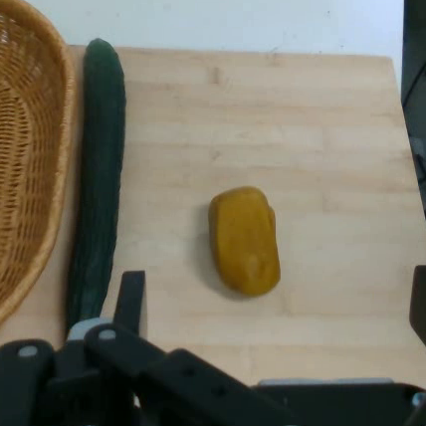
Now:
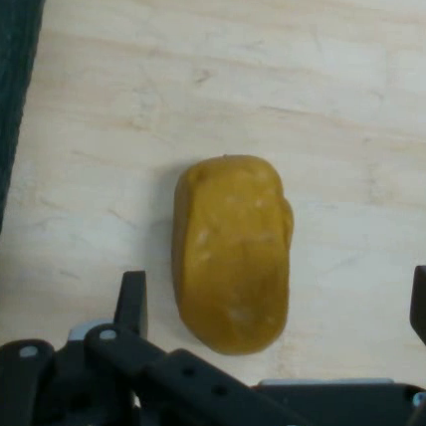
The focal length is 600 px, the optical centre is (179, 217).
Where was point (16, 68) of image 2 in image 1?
[116, 159]
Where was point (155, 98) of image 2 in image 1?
[190, 169]
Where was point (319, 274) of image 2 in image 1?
[299, 255]
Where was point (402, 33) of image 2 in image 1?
[331, 117]
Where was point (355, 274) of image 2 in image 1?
[322, 253]
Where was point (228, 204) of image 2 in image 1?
[236, 211]
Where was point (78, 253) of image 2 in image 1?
[157, 256]
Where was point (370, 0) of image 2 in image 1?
[309, 102]
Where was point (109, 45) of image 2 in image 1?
[161, 145]
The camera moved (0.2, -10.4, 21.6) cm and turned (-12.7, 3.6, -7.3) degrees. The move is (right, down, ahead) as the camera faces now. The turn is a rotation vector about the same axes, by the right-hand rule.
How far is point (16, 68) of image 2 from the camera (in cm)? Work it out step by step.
Same point in image 1: (116, 159)
Lens distortion: small
Corrected for the turn = (116, 159) rotated by (12.7, -3.6, 7.3) degrees = (91, 8)
Parallax in x = 91 - 16 = 75 px
Pixels from centre = 91 - 179 = -88 px
Depth = (focal length · move right - pixels from centre · move ahead) / parallax = (600 · 0.2 - (-88) · 21.6) / 75 = (120 - (-1900.8)) / 75 = 2020.8 / 75 = 26.9 cm
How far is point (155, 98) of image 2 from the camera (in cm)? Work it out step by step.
Same point in image 1: (190, 169)
Lens distortion: small
Corrected for the turn = (190, 169) rotated by (12.7, -3.6, 7.3) degrees = (167, 30)
Parallax in y = 30 - 98 = -68 px
Pixels from centre = 30 - 217 = -187 px
Depth = (focal length · move down - pixels from centre · move ahead) / parallax = (600 · (-10.4) - (-187) · 21.6) / (-68) = (-6240 - (-4039.2)) / (-68) = -2200.8 / (-68) = 32.4 cm
